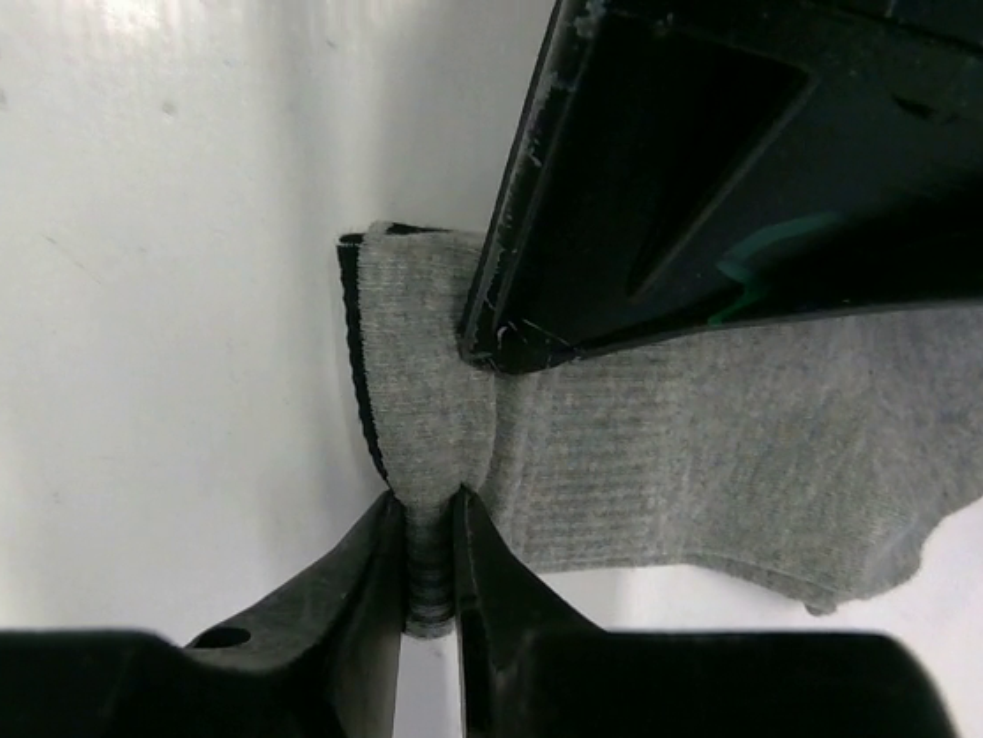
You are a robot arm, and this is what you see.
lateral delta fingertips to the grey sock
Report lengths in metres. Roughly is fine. Right: 0.08 m
